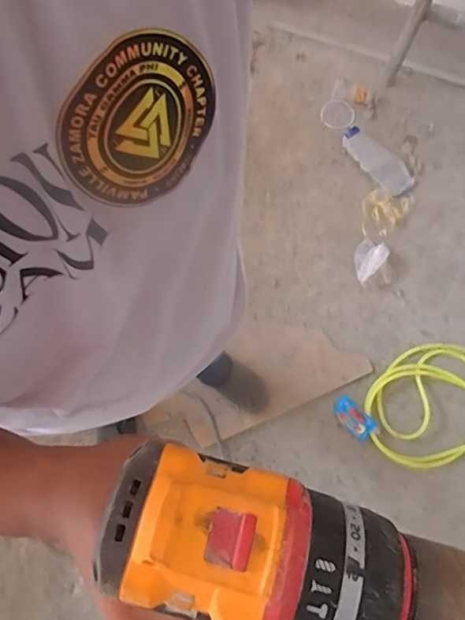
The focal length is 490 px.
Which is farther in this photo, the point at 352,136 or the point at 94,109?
the point at 352,136

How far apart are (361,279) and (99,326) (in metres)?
1.33

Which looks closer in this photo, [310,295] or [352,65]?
[310,295]

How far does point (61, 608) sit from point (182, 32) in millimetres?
1478

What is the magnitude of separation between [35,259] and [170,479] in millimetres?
137

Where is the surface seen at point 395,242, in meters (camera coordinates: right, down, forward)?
(0.523, -0.216, 1.559)

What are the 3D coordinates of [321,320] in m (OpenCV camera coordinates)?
(0.271, 0.032, 1.471)

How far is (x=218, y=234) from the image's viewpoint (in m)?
0.32

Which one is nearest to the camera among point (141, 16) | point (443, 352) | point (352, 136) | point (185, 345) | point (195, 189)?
point (141, 16)

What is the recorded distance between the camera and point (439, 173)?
1633 millimetres

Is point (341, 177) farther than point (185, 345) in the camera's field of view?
Yes

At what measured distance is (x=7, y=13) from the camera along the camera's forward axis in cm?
16.3

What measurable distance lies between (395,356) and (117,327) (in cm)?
128.6

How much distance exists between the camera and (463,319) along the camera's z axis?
1.48 m

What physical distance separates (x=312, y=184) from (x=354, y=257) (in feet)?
0.99

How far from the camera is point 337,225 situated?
159.7 cm

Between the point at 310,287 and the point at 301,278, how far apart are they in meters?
0.04

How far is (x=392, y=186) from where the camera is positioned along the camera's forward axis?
5.244 feet

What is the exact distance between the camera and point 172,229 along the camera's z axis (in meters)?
0.29

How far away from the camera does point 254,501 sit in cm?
17.2

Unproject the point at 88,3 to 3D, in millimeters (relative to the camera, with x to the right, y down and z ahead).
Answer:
(-51, -109, 173)

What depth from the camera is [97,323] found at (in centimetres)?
30.6

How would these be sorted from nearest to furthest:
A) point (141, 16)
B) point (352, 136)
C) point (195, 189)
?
point (141, 16)
point (195, 189)
point (352, 136)
